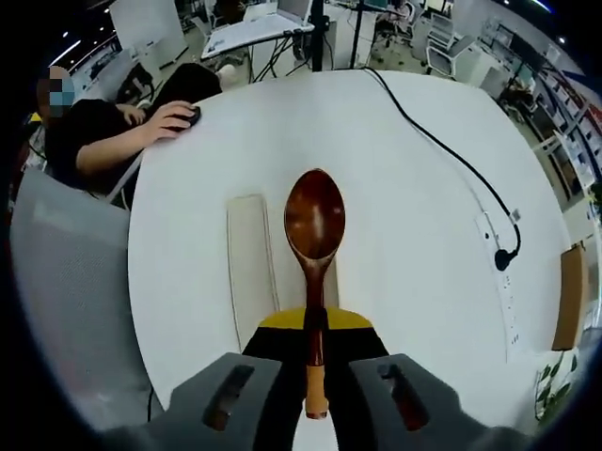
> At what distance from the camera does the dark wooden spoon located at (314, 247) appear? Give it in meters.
approx. 0.127 meters
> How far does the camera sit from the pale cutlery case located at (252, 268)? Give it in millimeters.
approx. 223 millimeters
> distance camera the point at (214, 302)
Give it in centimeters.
approx. 20.7 centimeters
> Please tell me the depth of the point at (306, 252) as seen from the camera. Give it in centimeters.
approx. 12.6 centimeters
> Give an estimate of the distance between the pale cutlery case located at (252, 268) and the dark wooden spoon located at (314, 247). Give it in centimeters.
approx. 12.6 centimeters
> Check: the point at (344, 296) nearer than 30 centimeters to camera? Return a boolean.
true
